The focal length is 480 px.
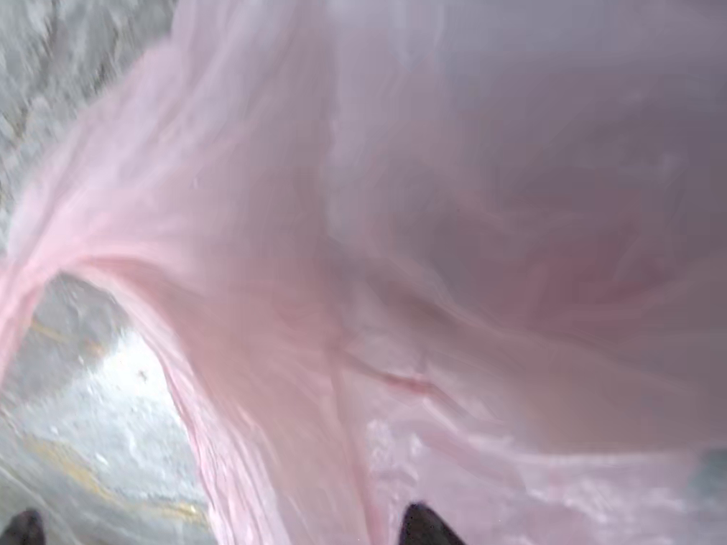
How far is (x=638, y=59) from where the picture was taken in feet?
0.543

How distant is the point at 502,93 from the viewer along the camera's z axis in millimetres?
167

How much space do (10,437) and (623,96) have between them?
268 mm

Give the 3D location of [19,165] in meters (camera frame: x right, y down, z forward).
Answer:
(-0.145, -0.043, 0.174)

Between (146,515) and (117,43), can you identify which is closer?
(117,43)

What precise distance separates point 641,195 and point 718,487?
0.084 metres

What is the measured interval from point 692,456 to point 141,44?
0.721ft

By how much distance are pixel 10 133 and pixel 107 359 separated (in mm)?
100

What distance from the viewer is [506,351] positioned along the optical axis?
0.171 m

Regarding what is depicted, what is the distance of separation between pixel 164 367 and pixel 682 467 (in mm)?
167

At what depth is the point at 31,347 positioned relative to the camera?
0.186m

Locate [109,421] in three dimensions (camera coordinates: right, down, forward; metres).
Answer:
(-0.110, 0.061, 0.190)

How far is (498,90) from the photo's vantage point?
167mm

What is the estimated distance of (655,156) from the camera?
0.552 feet

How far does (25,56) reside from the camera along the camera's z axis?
16.7 cm

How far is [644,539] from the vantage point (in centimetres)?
18.2

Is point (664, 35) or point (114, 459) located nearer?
point (664, 35)

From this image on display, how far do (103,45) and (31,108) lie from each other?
0.041 meters

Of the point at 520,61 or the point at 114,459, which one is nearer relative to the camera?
the point at 520,61

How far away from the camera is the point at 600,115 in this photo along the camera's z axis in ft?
0.549

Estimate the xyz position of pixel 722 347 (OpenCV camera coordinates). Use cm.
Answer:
(9.7, 2.0, 17.2)
